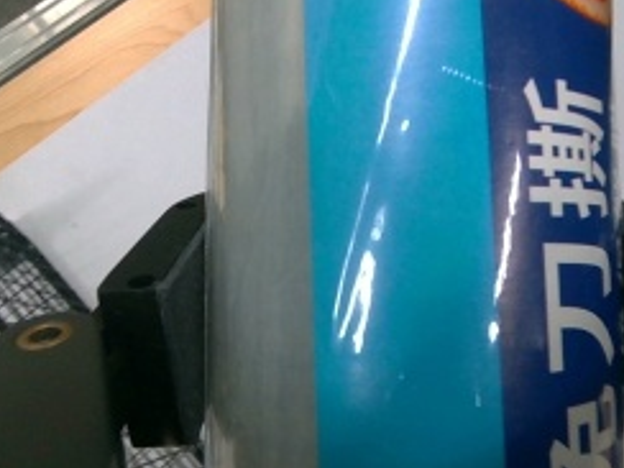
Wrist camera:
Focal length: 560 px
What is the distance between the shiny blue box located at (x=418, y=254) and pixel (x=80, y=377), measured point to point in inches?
1.6in
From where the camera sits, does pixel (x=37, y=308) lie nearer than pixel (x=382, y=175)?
no
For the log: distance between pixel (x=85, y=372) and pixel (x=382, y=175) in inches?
1.6in
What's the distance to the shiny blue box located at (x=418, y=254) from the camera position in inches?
2.5in
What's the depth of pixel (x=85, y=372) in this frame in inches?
2.7in
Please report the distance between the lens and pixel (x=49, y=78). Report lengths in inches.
14.4in
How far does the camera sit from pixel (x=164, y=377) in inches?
3.2in
